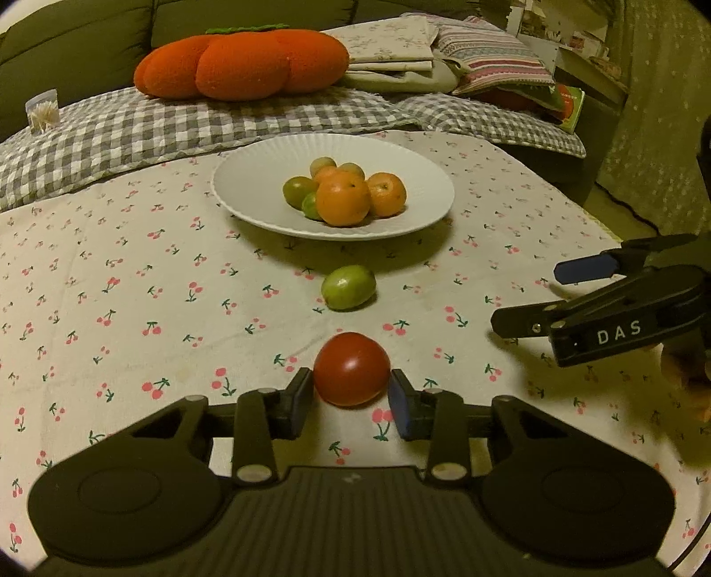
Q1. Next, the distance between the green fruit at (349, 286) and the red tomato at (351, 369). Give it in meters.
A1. The distance is about 0.070 meters.

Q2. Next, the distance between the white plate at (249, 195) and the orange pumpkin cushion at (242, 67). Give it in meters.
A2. The distance is about 0.230 meters.

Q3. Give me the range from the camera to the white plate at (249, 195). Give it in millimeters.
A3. Around 262 millimeters.

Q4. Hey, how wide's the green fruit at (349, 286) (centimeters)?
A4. Probably around 3.5 centimeters.

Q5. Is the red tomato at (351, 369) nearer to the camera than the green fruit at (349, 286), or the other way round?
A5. The red tomato is the nearer one.

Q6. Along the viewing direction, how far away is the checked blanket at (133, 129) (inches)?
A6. Its depth is about 12.8 inches.

